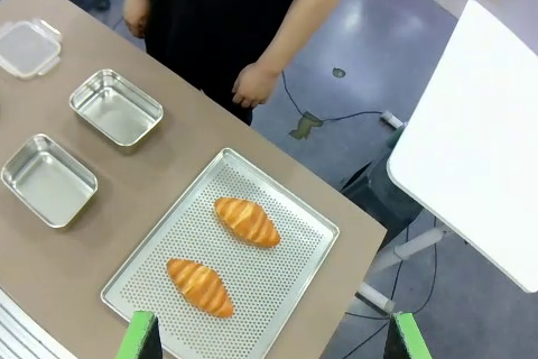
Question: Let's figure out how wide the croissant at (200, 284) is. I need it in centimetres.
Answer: Best guess: 6.8 centimetres.

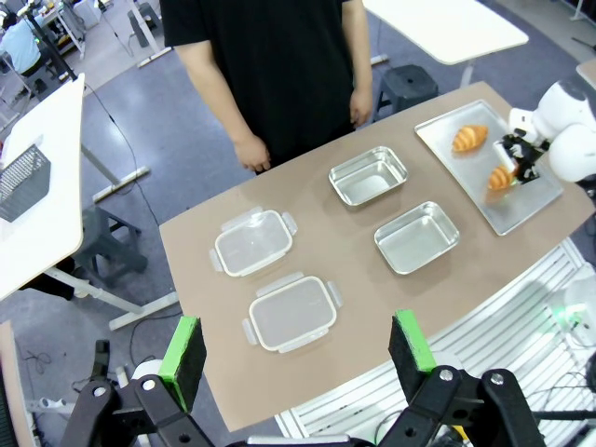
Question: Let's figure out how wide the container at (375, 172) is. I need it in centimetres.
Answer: Best guess: 11.7 centimetres.

